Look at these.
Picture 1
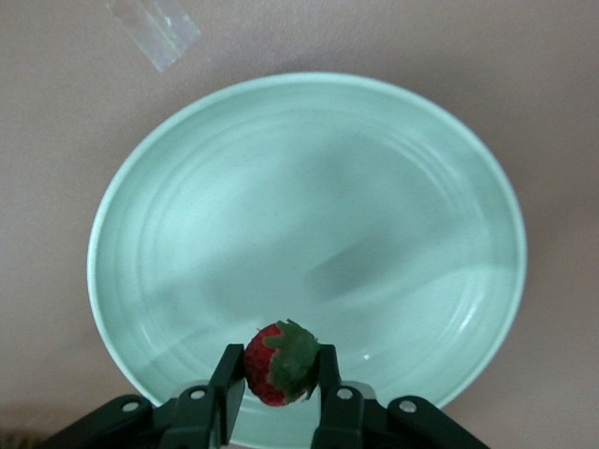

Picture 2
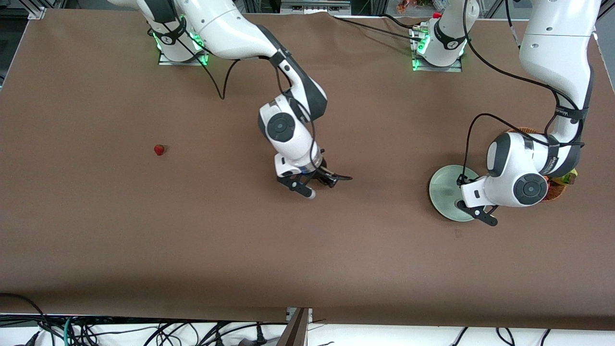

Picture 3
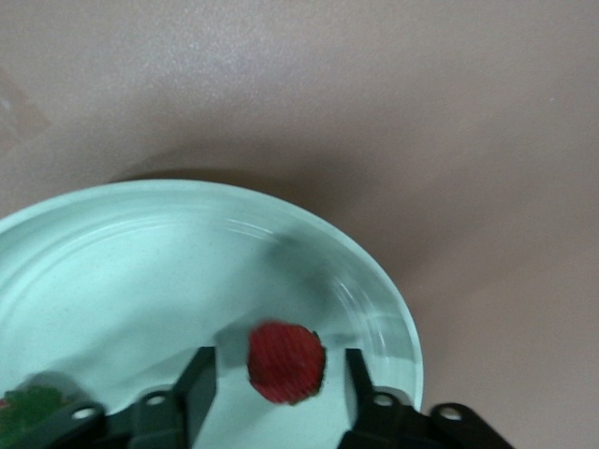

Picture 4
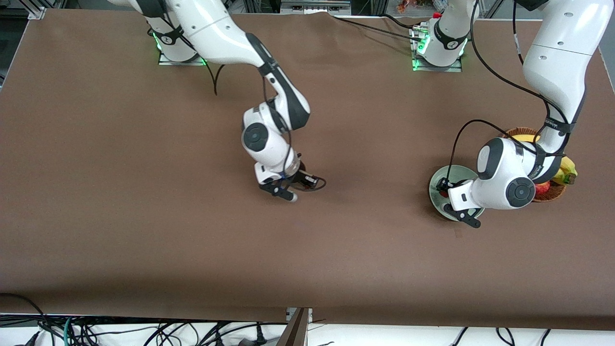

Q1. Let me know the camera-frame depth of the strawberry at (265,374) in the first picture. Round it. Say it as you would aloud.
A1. fourteen centimetres

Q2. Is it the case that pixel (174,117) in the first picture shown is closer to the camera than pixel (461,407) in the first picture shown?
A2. yes

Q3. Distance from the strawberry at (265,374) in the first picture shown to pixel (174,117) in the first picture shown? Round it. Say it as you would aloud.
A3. eleven centimetres

